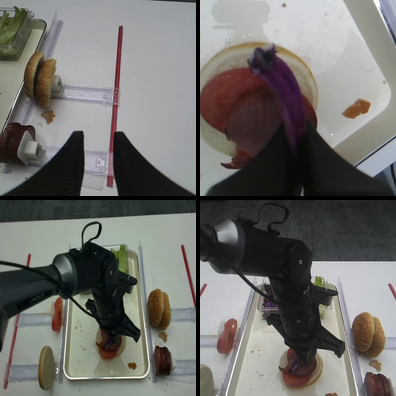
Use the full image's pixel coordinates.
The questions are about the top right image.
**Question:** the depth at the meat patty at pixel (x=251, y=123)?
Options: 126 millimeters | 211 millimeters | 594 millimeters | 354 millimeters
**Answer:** 126 millimeters

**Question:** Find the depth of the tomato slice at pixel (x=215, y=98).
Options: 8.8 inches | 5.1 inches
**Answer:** 5.1 inches

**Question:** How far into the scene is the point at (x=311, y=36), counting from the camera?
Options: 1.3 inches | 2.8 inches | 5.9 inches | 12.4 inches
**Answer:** 5.9 inches

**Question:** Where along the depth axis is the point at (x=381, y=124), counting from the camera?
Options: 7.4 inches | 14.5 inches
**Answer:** 7.4 inches

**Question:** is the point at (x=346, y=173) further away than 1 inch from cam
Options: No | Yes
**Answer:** Yes

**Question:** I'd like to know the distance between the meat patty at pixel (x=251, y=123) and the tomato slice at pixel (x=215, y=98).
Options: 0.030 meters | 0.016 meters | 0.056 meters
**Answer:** 0.030 meters

